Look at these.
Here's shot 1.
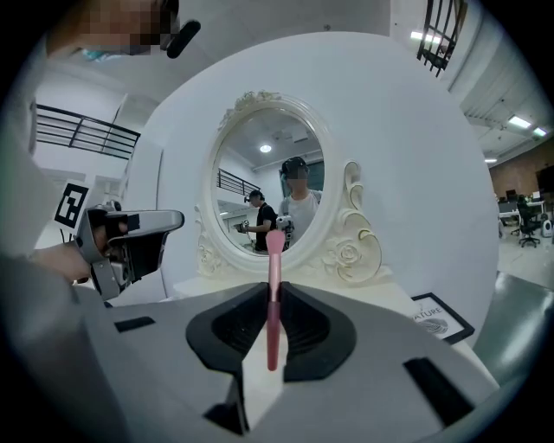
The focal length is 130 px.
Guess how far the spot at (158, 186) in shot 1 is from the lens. 85.4 cm.
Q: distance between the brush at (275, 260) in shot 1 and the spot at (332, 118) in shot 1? 43.1 cm.
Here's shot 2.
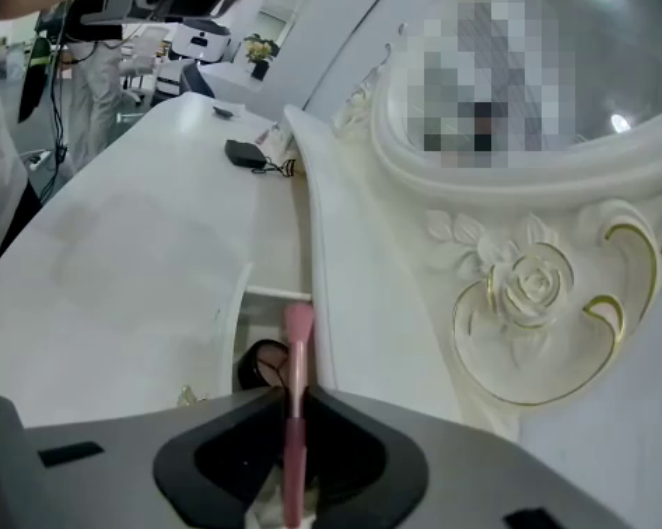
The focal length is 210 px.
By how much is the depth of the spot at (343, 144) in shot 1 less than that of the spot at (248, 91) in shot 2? 58.4 cm.
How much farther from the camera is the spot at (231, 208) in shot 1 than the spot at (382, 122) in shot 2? 18.9 cm.
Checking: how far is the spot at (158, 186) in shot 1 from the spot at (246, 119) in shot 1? 95.0 cm.
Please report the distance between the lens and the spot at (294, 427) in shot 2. 8.9 cm.
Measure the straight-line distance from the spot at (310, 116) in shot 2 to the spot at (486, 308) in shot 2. 59.7 cm.
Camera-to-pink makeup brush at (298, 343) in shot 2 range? 11.0 cm.
